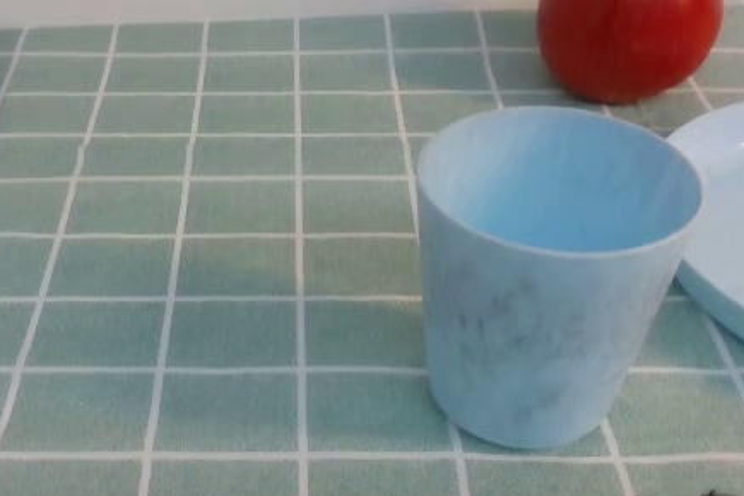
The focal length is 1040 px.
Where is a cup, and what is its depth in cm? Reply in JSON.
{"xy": [558, 276], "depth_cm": 27.6}
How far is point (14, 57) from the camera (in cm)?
56.4
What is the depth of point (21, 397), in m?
0.359
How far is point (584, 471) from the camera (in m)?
0.329
